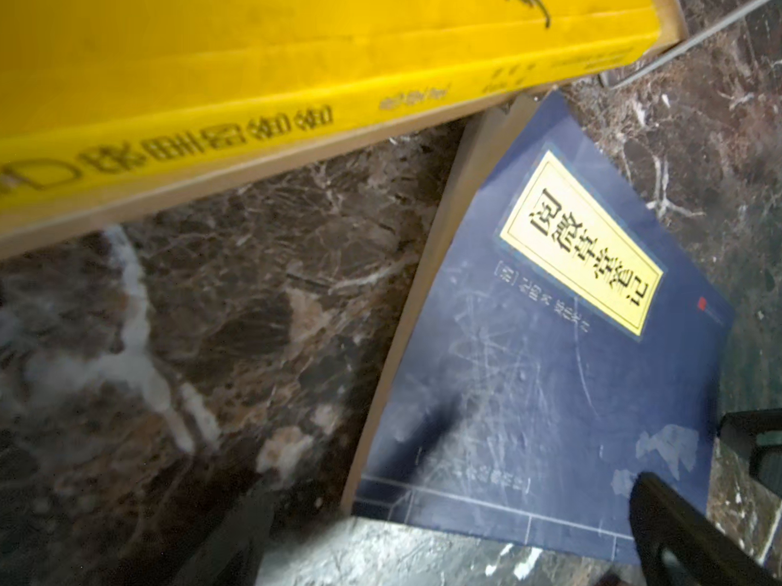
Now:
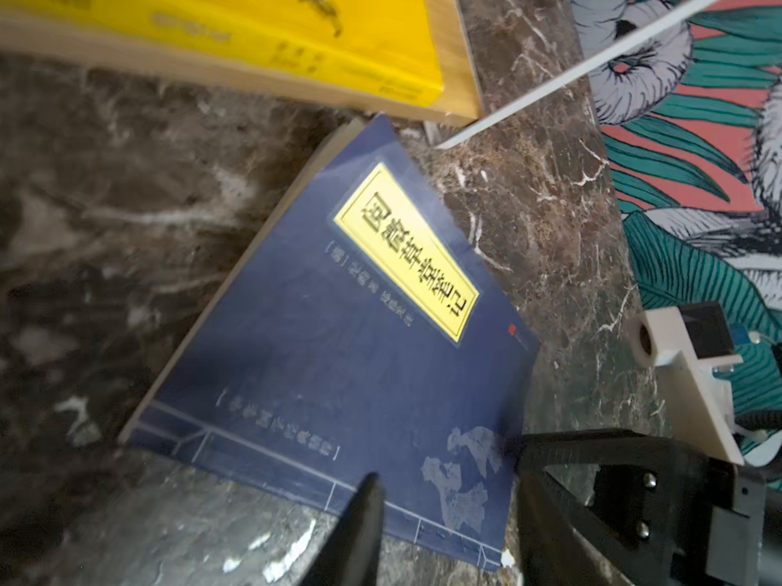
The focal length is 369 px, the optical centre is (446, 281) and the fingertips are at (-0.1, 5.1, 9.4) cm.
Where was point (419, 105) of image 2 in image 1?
[624, 63]
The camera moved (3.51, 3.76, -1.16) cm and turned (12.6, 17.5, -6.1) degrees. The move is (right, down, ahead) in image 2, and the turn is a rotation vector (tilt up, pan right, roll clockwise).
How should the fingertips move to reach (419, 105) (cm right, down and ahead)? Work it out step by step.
Match in image 1: (624, 63)
Lens distortion: small
Without the rotation = (624, 63) rotated by (-12.6, -17.5, 6.1) degrees = (504, 186)
Disparity in x = 504 − 419 = 85 px
Pixels from centre = 504 − 446 = 58 px
Depth = (focal length × move right − pixels from centre × move ahead) ÷ disparity = (369 × 3.51 − 58 × (-1.16)) ÷ 85 = (1295.19 − (-67.28)) ÷ 85 = 1362.47 ÷ 85 = 16.0 cm
Right of the camera ≈ -1.2 cm
Down from the camera ≈ -7.2 cm
From the fingertips = (right, down, depth) − fingertips = (-1.2, -7.2, 16.0) − (-0.1, 5.1, 9.4) = (-1.1, -12.3, 6.6) cm
Is that point where the fingertips would close? no
